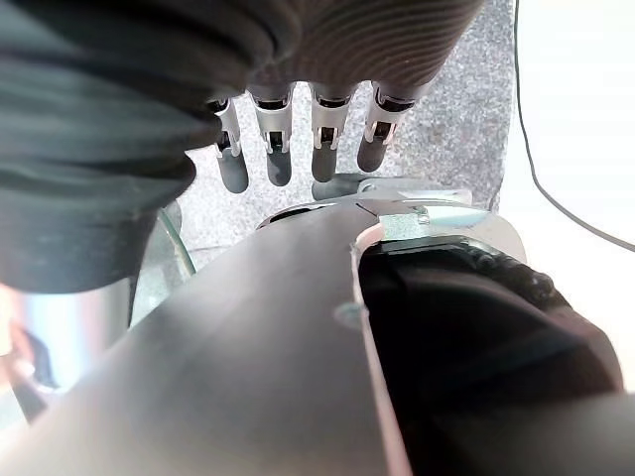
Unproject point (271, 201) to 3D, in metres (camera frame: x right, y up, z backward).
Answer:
(-0.067, 0.115, -0.690)

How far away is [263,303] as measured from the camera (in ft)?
0.22

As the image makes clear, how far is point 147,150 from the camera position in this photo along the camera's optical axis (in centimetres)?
5.0

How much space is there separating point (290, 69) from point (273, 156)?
0.10 metres

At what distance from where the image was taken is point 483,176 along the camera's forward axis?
1.995 feet

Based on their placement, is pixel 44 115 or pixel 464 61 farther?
pixel 464 61

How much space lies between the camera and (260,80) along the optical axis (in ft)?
0.26

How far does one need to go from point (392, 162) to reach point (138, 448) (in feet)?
2.14

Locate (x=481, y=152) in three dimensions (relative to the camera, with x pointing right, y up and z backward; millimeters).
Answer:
(340, 193, -600)

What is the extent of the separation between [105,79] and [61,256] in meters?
0.03

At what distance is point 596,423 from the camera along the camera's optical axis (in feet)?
0.19

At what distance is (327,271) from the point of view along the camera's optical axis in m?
0.08

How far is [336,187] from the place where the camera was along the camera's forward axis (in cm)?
61.9

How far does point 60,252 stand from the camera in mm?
49

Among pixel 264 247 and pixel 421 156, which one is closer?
pixel 264 247

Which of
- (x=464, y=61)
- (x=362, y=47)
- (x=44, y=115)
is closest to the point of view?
(x=44, y=115)

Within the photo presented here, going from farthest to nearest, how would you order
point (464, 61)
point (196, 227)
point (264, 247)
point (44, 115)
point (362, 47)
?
point (196, 227)
point (464, 61)
point (264, 247)
point (362, 47)
point (44, 115)

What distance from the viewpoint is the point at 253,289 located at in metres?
0.07

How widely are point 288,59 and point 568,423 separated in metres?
0.09

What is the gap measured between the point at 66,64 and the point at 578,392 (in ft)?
0.33

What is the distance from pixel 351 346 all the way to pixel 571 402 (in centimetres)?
4.9

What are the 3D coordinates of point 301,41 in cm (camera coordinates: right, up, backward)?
(0.0, 4.2, -6.2)

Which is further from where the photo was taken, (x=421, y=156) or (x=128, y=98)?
(x=421, y=156)
